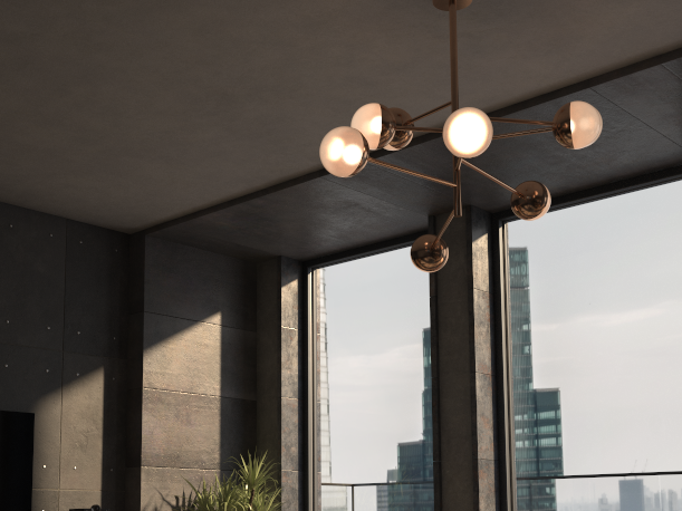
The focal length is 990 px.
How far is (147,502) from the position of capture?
724 cm

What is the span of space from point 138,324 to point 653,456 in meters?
3.88

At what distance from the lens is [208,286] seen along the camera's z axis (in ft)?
26.7

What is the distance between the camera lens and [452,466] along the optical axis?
682 centimetres

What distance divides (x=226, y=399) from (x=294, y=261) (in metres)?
1.33

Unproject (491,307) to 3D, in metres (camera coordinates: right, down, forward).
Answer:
(1.08, 0.37, 7.11)

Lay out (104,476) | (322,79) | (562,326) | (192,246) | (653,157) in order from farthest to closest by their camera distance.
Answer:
(192,246)
(104,476)
(562,326)
(653,157)
(322,79)

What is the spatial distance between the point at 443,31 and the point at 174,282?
3.75m

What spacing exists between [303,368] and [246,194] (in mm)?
1917

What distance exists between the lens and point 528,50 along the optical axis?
16.5ft

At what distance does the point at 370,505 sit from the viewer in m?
7.58

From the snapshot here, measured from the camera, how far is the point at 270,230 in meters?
7.67

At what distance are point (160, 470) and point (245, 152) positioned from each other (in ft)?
8.73

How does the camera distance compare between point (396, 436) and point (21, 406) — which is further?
point (396, 436)

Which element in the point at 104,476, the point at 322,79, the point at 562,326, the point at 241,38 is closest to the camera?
the point at 241,38

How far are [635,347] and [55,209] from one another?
418 cm

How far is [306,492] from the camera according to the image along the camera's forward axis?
315 inches

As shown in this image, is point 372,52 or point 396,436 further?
point 396,436

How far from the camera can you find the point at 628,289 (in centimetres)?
652

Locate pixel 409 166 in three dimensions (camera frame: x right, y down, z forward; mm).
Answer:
(428, -551, 6392)

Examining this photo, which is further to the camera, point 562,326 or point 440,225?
point 440,225

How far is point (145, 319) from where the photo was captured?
7.57 metres

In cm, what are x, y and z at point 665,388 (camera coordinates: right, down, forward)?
(204, 84, 621)
